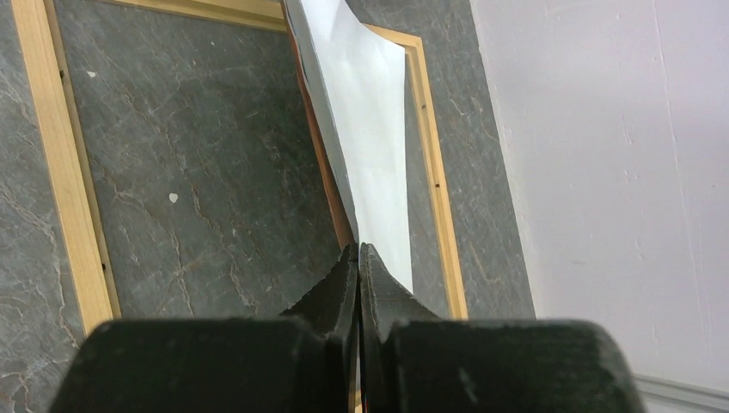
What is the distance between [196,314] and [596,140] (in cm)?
60.1

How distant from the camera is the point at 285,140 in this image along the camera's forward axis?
1.164 ft

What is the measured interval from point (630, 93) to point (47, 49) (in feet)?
2.15

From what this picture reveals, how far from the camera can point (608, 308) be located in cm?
62.9

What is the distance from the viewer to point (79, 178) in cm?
23.1

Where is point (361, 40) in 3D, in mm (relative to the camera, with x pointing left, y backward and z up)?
(1, -417, 189)

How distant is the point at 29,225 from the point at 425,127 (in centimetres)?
41.2

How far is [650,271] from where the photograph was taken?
572mm

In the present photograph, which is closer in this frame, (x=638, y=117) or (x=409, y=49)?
(x=409, y=49)

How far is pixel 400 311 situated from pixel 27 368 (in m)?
0.26

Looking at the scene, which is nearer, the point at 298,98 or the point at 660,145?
the point at 298,98

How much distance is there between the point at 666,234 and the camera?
54.5 cm

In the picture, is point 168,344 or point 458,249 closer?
point 168,344

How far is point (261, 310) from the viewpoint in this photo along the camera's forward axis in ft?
1.06

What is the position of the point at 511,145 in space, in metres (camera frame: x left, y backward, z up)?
(-0.267, -0.665, 0.112)

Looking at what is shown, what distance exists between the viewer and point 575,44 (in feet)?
1.82

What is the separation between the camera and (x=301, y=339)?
0.04m
